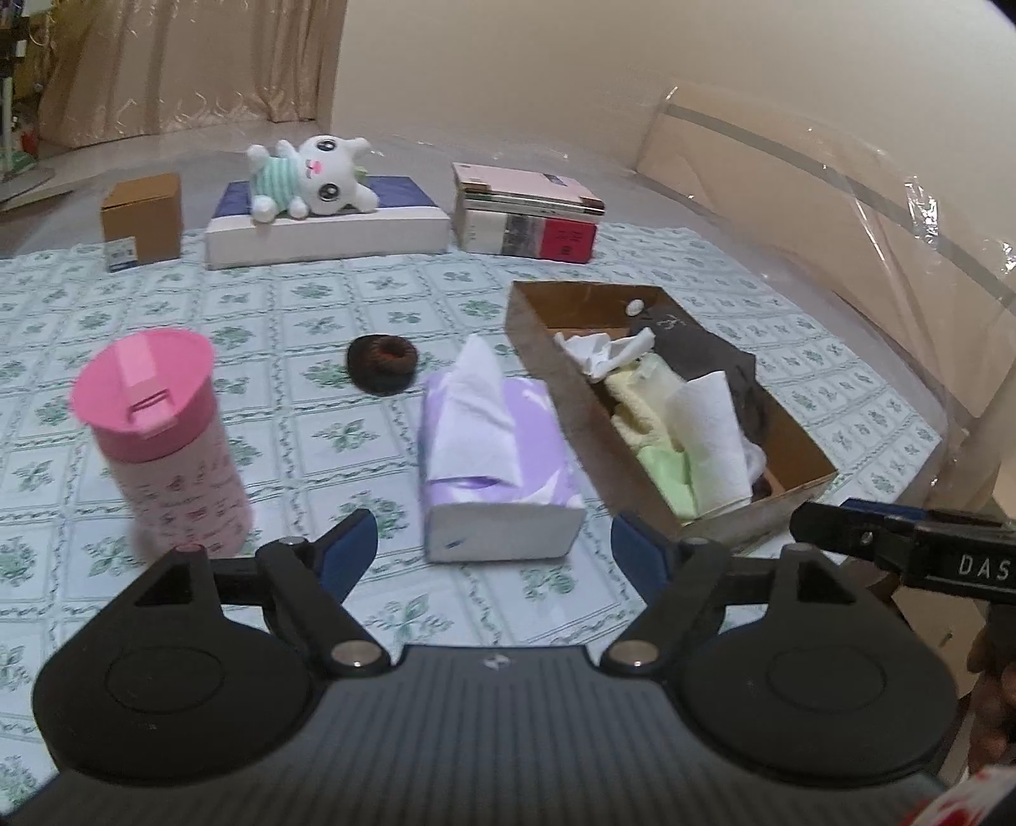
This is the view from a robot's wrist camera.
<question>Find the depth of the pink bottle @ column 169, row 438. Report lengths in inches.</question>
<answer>~7.8 in</answer>
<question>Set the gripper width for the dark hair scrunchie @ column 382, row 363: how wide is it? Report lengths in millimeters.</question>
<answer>~70 mm</answer>
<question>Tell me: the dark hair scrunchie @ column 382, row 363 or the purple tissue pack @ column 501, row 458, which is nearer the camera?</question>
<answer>The purple tissue pack</answer>
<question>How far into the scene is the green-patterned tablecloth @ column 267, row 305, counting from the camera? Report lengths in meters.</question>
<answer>~0.507 m</answer>
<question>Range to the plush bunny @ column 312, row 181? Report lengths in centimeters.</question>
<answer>~55.8 cm</answer>
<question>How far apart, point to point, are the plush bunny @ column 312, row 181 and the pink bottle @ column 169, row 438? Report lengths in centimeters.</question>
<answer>~48.6 cm</answer>
